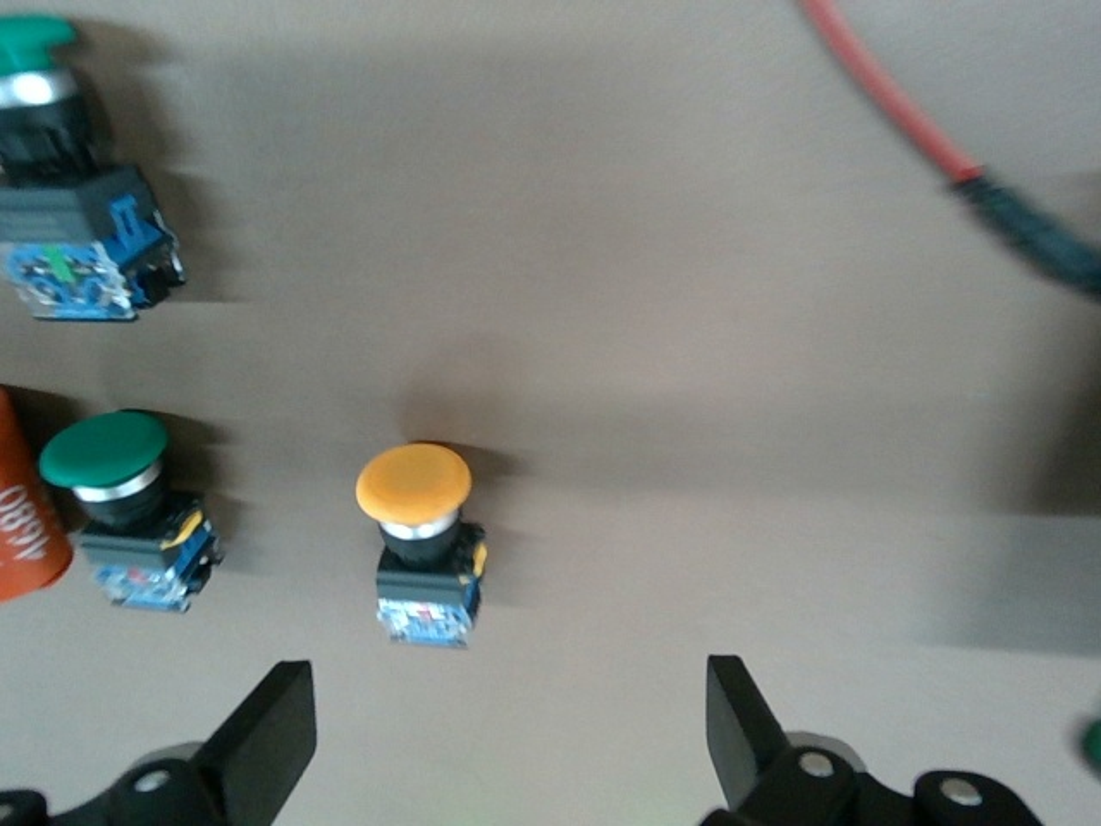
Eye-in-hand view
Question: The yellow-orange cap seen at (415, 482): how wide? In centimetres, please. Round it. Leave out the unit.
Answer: 4

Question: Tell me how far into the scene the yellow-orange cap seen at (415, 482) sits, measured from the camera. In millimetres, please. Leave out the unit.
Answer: 225

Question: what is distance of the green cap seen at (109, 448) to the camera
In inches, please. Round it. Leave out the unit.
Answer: 9

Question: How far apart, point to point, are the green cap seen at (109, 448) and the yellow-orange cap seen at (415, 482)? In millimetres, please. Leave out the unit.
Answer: 112

